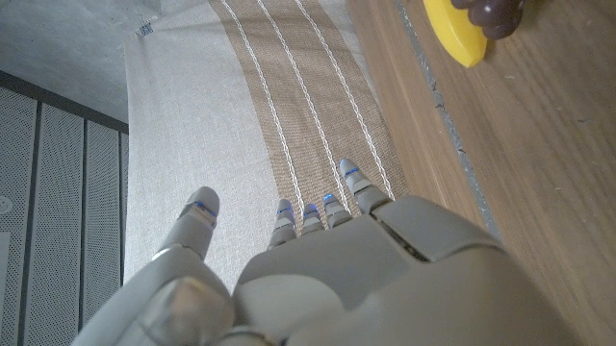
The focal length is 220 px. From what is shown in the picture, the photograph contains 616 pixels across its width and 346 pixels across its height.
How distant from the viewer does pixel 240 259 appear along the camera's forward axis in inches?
21.79

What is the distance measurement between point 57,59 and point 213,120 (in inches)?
39.13

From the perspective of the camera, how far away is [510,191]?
198 millimetres

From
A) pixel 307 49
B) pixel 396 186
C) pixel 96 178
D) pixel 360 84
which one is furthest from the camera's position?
pixel 96 178

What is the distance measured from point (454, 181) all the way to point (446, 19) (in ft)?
0.62

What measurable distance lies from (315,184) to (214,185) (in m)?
0.30

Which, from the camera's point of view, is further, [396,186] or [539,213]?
[396,186]

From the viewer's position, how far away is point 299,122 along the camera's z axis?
23.93 inches

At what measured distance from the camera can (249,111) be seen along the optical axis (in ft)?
2.16

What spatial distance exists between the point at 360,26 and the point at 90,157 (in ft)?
5.10

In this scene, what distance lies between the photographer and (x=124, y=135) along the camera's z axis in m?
1.46

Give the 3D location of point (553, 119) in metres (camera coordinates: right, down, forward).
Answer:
(0.166, -0.036, 0.143)

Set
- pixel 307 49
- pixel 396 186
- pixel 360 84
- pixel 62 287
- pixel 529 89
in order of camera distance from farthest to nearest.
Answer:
pixel 62 287
pixel 307 49
pixel 360 84
pixel 396 186
pixel 529 89

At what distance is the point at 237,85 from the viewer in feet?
2.29

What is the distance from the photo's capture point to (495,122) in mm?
194

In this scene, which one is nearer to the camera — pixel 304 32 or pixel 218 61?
pixel 304 32

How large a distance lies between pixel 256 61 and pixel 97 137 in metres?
1.26

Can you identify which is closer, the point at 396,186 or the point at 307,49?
the point at 396,186

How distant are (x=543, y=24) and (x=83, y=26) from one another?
1434 millimetres

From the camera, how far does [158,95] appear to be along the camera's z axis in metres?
0.78

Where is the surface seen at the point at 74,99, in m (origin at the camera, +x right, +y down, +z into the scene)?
(-1.305, -0.413, 1.232)

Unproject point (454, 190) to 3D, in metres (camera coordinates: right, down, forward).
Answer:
(0.208, 0.016, 0.296)

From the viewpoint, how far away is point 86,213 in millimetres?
1142
